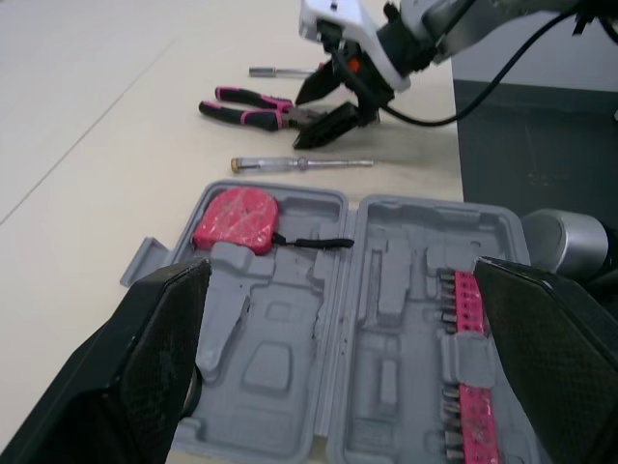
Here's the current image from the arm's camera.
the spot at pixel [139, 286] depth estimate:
7.5 cm
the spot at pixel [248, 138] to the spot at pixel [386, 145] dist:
14.2 cm
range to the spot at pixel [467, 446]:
19.1 cm
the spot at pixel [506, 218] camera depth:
28.1 cm
